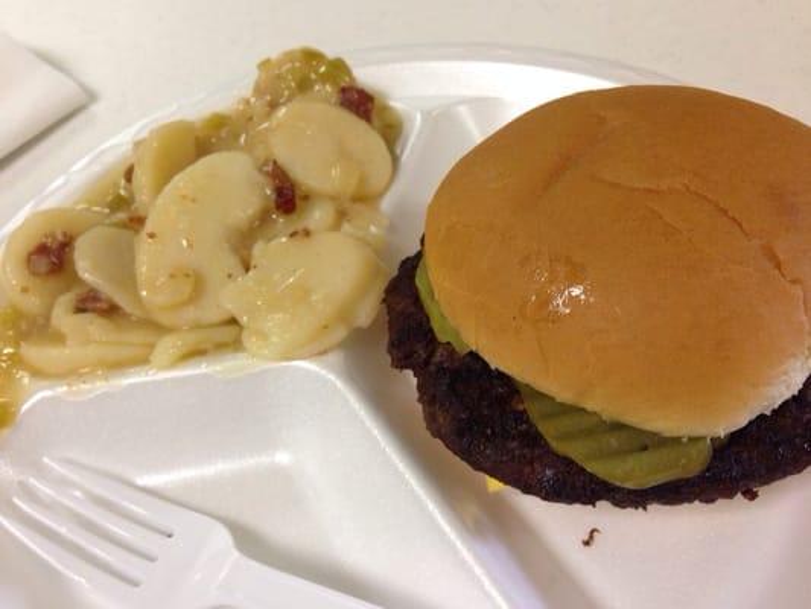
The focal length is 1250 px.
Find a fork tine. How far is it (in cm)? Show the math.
Location: (102, 518)
Endpoints: (26, 478), (155, 548)
Size in the image = √((155 − 26)² + (548 − 478)²) = 147 px
Actual size ≈ 3.4 cm
Depth = focal length × actual size ÷ size in the image = 1250 × 3.4 ÷ 147 = 28.9 cm
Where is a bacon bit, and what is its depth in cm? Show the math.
Location: (282, 188)
Endpoints: (273, 160), (289, 212)
Size in the image = √((289 − 273)² + (212 − 160)²) = 54 px
Actual size ≈ 1.4 cm
Depth = focal length × actual size ÷ size in the image = 1250 × 1.4 ÷ 54 = 32.4 cm
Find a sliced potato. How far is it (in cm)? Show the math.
Location: (198, 239)
Endpoints: (160, 323), (236, 153)
Size in the image = √((236 − 160)² + (323 − 153)²) = 186 px
Actual size ≈ 4.7 cm
Depth = focal length × actual size ÷ size in the image = 1250 × 4.7 ÷ 186 = 31.6 cm
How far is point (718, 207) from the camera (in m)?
0.251
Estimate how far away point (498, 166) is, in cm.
27.4
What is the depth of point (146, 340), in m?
0.312
